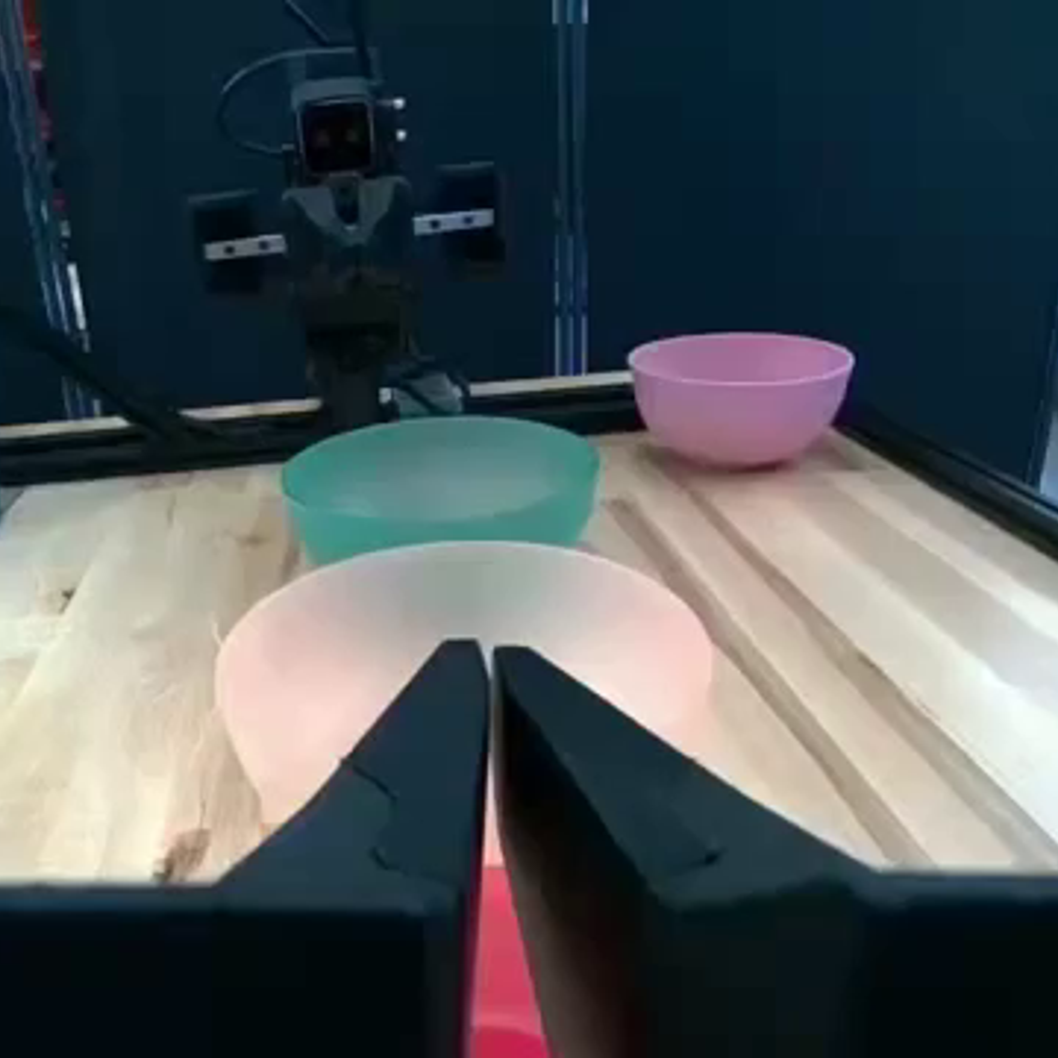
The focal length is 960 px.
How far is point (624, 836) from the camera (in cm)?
6.4
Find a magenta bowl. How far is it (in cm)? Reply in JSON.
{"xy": [736, 392], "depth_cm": 62.4}
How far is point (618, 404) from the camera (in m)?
0.788
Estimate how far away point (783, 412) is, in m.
0.630
